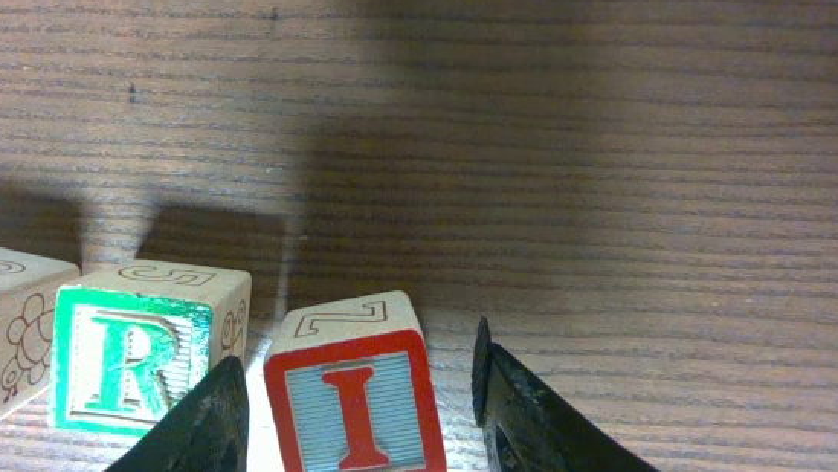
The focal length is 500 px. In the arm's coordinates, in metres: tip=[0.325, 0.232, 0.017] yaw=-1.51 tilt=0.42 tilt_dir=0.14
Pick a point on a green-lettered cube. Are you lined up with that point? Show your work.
Green-lettered cube: pixel (150, 323)
Going straight down, the gripper lands at: (349, 398)
Offset right in the image ≈ -0.036 m
Offset up in the image ≈ 0.015 m
Image right, in the arm's axes = (cos(yaw), sin(yaw)) = (cos(-1.51), sin(-1.51)) = (0.061, -0.998)
Image up, in the arm's axes = (-sin(yaw), cos(yaw)) = (0.998, 0.061)
Move = offset right · image right + offset up · image up = -0.036 · (0.061, -0.998) + 0.015 · (0.998, 0.061) = (0.013, 0.037) m
Target = tip + move = (0.325, 0.232) + (0.013, 0.037) = (0.338, 0.269) m
Distance to move = √(0.013² + 0.037²) = 0.039 m
Lined up (within 0.02 m)? 0.039 ≥ 0.02, so no
